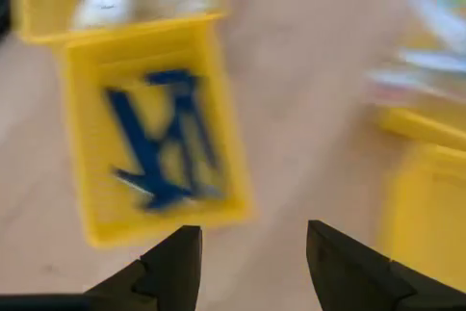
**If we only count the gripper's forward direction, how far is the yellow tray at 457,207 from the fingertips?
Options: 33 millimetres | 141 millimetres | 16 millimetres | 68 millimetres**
141 millimetres

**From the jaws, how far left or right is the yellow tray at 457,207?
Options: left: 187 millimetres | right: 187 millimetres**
right: 187 millimetres

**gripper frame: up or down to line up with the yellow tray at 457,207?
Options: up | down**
down

